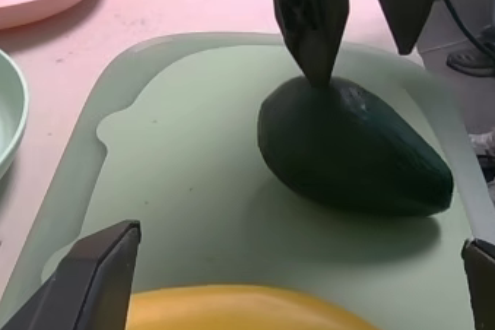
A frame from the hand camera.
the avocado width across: 5.5cm
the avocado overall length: 10.0cm
